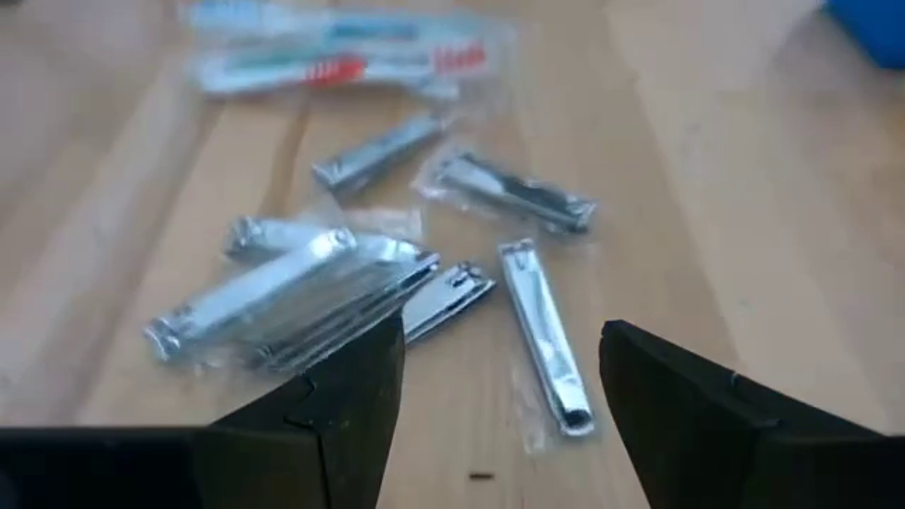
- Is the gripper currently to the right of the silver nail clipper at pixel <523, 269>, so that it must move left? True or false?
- false
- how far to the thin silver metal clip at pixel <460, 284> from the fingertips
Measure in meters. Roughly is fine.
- 0.07 meters
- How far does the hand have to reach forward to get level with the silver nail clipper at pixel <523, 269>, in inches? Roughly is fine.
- 3 inches
